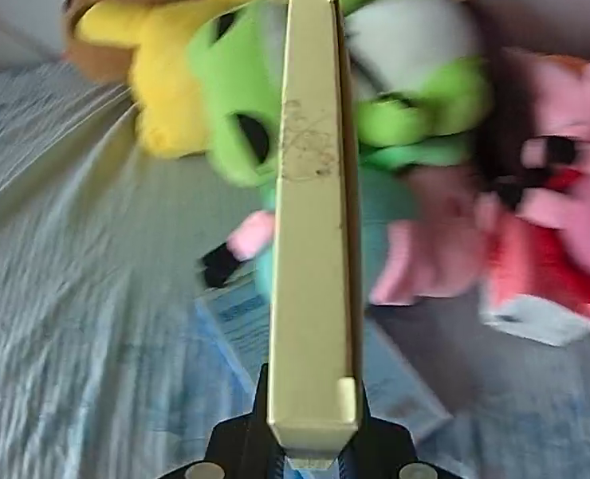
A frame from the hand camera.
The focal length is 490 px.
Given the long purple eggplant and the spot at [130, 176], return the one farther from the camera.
Not in the image
